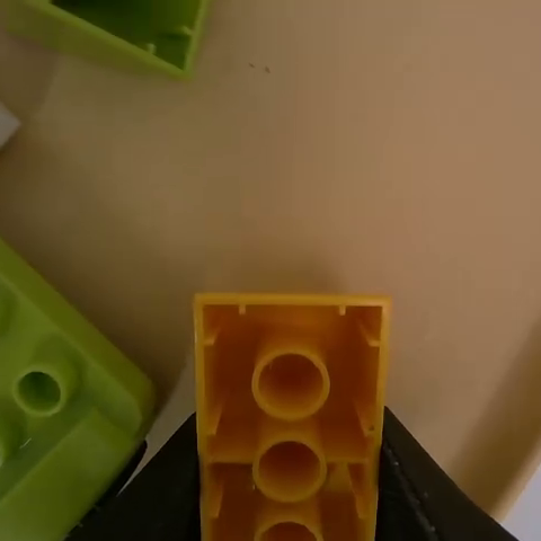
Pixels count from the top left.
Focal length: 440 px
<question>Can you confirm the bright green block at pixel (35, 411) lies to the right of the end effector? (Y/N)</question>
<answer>N</answer>
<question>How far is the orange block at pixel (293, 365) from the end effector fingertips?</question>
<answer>Distance is 22 mm.</answer>
